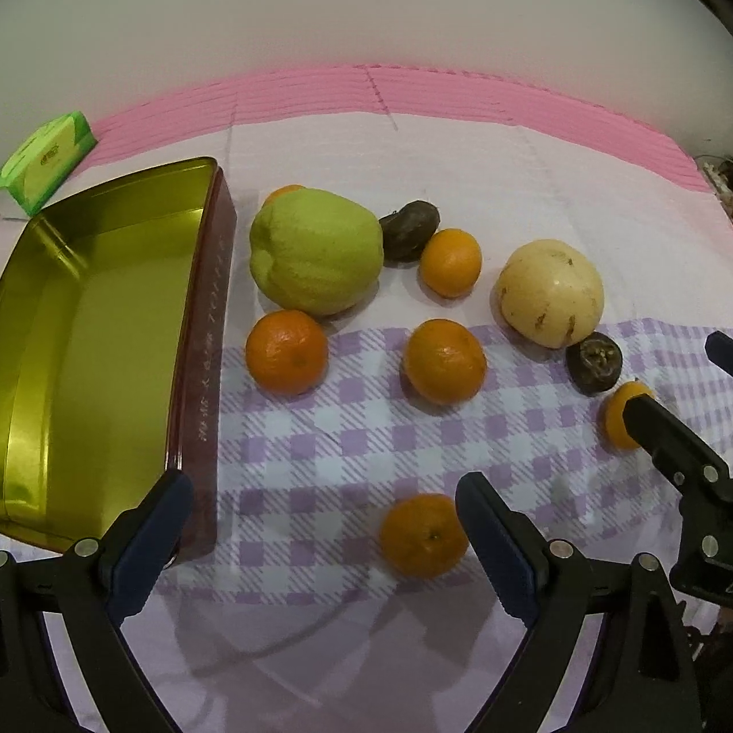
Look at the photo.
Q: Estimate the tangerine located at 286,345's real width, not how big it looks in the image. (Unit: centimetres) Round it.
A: roughly 4 cm
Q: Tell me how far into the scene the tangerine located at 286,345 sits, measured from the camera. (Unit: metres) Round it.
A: It's 0.16 m away.
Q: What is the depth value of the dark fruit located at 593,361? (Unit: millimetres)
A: 160 mm from the camera.
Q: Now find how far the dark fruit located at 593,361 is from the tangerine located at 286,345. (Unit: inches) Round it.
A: Approximately 7 in.
